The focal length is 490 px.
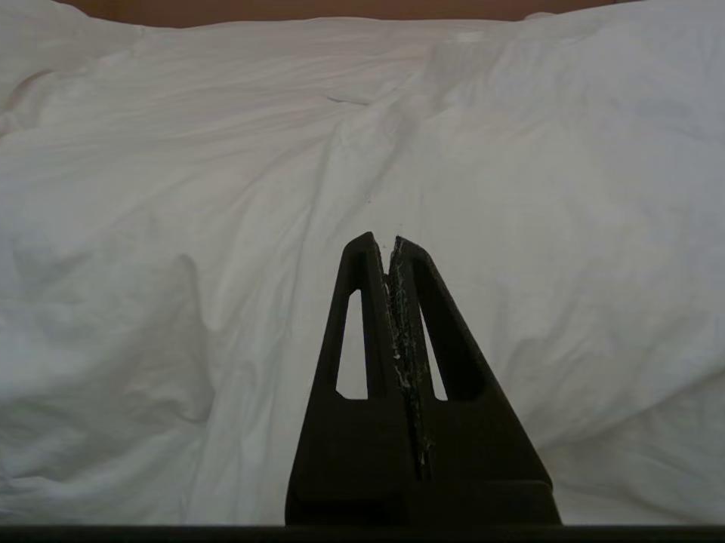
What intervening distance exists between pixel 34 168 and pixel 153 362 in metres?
0.273

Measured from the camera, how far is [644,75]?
449mm

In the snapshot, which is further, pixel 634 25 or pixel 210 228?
pixel 634 25

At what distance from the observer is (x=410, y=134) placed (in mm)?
425

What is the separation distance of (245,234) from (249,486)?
0.632 feet

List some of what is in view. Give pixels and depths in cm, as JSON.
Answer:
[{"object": "duvet", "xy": [170, 225], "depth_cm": 40.7}]

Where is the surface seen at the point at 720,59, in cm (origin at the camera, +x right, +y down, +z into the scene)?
(33.2, -19.6, 45.3)

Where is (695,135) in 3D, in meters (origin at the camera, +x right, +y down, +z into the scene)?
(0.270, -0.111, 0.396)

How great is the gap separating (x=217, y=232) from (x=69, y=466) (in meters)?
0.220

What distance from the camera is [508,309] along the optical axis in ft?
1.077

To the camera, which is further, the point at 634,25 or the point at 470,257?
the point at 634,25

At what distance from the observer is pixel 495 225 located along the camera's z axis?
0.352 metres

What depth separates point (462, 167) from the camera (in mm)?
386

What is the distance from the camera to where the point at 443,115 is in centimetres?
44.2

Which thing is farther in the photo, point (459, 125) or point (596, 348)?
point (459, 125)

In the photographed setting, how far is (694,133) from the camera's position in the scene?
39.7 centimetres

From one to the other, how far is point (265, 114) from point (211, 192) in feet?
0.836

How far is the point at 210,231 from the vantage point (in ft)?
1.319
